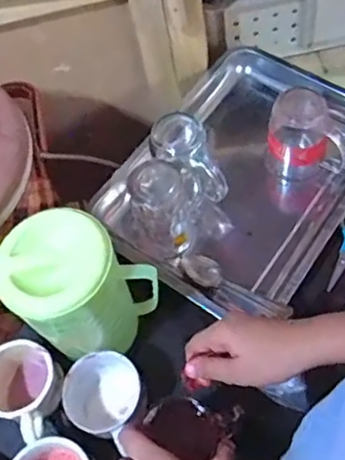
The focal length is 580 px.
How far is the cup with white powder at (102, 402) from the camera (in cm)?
62.8
